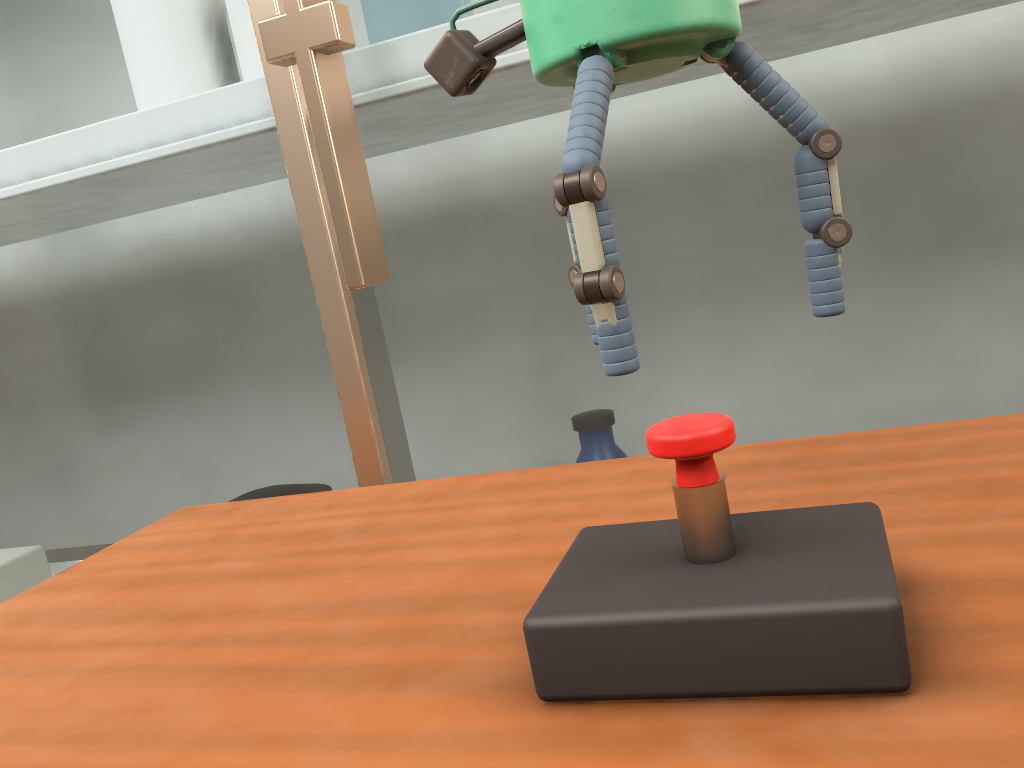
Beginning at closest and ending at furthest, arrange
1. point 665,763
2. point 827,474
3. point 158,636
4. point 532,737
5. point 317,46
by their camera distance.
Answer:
point 665,763
point 532,737
point 158,636
point 827,474
point 317,46

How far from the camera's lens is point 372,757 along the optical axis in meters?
0.432

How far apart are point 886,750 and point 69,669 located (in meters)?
0.510

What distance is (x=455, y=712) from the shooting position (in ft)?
1.505

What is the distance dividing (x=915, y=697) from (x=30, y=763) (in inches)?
17.44

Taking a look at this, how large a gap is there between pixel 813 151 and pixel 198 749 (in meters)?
0.424

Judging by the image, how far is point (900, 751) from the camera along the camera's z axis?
1.181 ft

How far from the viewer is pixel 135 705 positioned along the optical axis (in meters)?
0.541

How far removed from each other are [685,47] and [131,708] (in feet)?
1.530

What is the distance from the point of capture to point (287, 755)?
0.450m

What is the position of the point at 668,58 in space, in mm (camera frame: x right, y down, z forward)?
(71, -148, 424)

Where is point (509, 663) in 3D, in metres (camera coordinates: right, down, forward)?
(-0.001, 0.150, 0.500)

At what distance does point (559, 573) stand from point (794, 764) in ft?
0.523

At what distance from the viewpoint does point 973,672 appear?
40.4 centimetres

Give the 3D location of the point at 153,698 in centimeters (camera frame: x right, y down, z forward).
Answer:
(-21.0, 18.4, 54.5)

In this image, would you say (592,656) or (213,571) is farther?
(213,571)

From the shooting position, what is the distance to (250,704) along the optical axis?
51.2 cm

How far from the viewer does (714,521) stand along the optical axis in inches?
18.06

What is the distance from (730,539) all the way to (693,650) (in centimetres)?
6.8

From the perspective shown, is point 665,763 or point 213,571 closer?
point 665,763

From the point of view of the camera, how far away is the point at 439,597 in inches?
24.18

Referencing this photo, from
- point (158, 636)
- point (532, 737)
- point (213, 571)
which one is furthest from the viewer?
point (213, 571)

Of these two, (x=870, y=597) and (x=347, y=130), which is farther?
(x=347, y=130)
